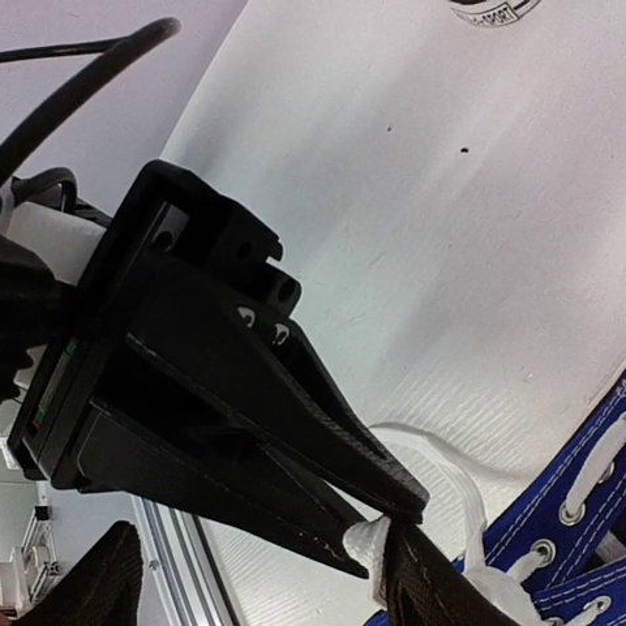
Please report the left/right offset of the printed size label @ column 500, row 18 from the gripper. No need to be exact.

right by 13 centimetres

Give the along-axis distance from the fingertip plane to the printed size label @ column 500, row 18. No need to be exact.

approx. 19 centimetres

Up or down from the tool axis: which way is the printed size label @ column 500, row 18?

up

